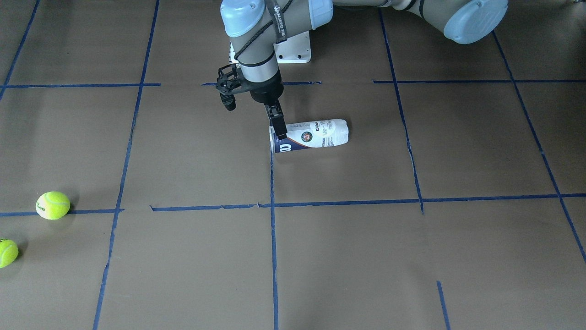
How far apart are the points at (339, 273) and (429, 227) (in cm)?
27.1
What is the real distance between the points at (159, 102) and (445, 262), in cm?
90.5
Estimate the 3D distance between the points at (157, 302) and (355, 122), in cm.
70.8
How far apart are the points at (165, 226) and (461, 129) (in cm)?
89.0
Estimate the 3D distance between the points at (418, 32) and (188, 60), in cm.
79.5
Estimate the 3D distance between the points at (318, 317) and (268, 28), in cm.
62.2
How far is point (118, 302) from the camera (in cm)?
72.5
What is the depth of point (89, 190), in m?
0.829
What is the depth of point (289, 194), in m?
0.846
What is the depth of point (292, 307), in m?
0.734
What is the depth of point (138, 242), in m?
0.782
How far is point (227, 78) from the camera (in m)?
0.665
